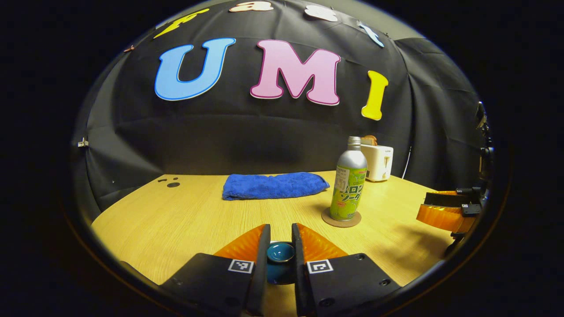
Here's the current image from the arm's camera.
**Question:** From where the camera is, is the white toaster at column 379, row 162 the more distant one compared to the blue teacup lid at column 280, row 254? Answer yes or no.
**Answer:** Yes.

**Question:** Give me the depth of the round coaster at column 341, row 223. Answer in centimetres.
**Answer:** 25.3 centimetres, roughly.

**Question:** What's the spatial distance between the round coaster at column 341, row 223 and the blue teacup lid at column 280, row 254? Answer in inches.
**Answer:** approx 8.5 inches

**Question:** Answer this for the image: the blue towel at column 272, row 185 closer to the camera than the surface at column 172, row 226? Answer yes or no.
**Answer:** No.

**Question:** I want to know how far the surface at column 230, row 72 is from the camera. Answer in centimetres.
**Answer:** About 39.0 centimetres from the camera.

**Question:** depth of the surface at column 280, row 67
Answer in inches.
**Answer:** The depth is 16.4 inches.

